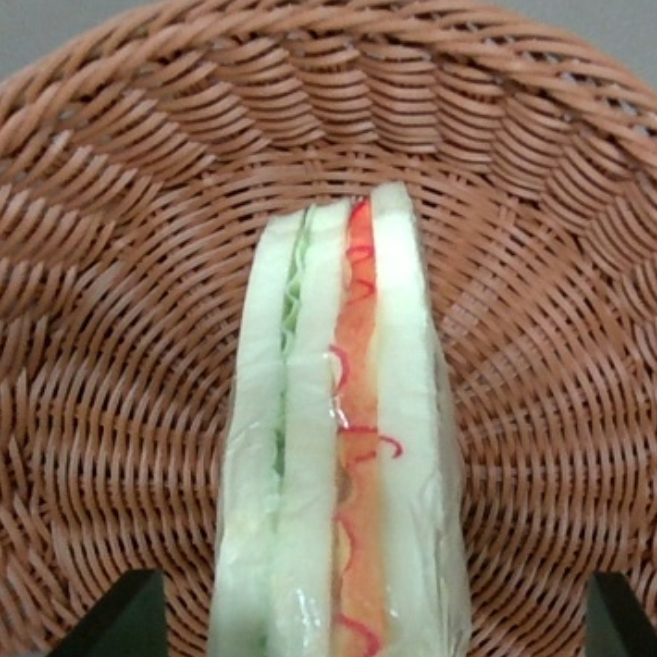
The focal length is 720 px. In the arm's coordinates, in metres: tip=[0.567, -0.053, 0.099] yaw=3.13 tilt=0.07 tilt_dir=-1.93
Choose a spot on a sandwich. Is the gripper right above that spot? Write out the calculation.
Sandwich: at (334, 511)
Spot straight below the gripper: (381, 583)
Gap right in the picture ≈ -0.009 m
Gap up in the picture ≈ 0.021 m
Picture right, in the arm's axes = (cos(yaw), sin(yaw)) = (cos(3.13), sin(3.13)) = (-1.000, 0.012)
Picture up, in the arm's axes = (-sin(yaw), cos(yaw)) = (-0.012, -1.000)
Move = gap right × picture right + gap up × picture up = -0.009 × (-1.000, 0.012) + 0.021 × (-0.012, -1.000) = (0.009, -0.021) m
Goal = tip + move = (0.567, -0.053) + (0.009, -0.021) = (0.576, -0.074) m
Length of the move = √(0.009² + (-0.021)²) = 0.023 m
Lined up (within 0.02 m)? 0.023 ≥ 0.02, so no
